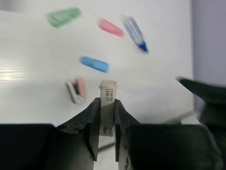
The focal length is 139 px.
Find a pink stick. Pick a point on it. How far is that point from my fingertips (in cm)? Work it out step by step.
Where the fingertips would meet: at (107, 101), depth ≈ 14.9 cm
Pink stick: at (110, 27), depth ≈ 40.8 cm
Forward = object depth - fingertip depth = 40.8 - 14.9 = 25.9 cm
Right of the fingertips ≈ -0.1 cm
Down from the fingertips ≈ -18.9 cm
Straight-line distance = √(forward² + right² + down²) = √(25.9² + (-0.1)² + (-18.9)²) = 32.1 cm
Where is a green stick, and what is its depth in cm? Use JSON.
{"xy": [64, 16], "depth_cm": 33.2}
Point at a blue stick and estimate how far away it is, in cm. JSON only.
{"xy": [94, 64], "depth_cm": 37.7}
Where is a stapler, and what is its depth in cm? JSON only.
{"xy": [76, 91], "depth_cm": 34.0}
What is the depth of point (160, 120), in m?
0.56
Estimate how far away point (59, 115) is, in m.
0.34
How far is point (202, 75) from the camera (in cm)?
71.0
